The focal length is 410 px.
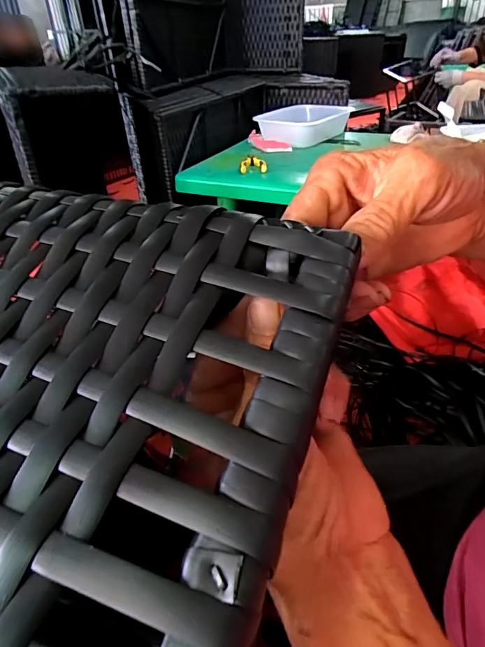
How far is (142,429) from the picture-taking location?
11.2 cm

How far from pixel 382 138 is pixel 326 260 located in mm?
1260

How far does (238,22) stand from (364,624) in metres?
1.740

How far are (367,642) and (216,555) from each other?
0.090m

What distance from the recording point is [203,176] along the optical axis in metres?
0.996

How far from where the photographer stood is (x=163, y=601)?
8.5 cm

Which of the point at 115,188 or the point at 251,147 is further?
the point at 115,188

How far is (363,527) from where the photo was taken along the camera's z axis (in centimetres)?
15.2

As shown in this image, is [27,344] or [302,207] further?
[302,207]

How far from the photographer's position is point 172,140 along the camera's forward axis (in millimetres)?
980

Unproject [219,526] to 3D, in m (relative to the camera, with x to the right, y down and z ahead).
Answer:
(-0.005, 0.047, 0.094)

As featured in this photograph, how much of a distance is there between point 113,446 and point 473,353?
110.2 centimetres

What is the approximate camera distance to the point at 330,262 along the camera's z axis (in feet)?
0.478

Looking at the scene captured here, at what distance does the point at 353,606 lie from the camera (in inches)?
5.60

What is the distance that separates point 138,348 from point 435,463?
34.5 centimetres

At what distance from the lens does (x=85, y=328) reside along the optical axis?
134 millimetres

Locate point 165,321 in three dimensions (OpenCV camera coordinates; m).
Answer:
(-0.025, -0.001, 0.133)

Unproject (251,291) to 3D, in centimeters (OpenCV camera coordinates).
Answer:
(0.3, -1.1, 13.7)

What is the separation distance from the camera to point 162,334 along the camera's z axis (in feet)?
0.425

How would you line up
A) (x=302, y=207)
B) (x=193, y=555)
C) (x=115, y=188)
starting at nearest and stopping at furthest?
(x=193, y=555) < (x=302, y=207) < (x=115, y=188)

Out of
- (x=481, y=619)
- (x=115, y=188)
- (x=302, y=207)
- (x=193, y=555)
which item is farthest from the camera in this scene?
(x=115, y=188)

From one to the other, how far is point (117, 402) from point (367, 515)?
0.106 meters
